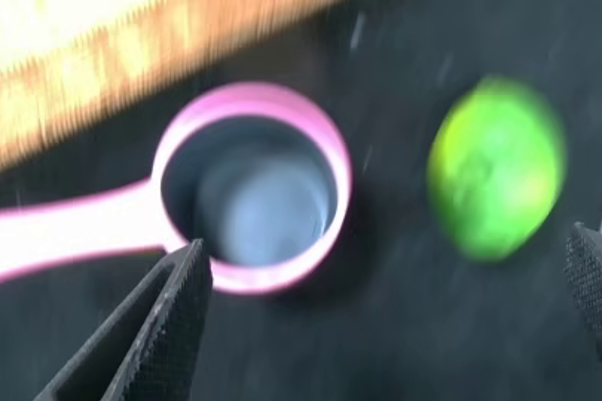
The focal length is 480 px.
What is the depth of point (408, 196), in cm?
27.9
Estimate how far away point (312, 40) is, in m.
0.284
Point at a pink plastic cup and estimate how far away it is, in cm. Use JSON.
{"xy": [254, 132], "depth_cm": 25.3}
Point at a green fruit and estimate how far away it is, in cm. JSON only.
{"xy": [498, 150], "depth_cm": 22.4}
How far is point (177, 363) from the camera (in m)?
0.101
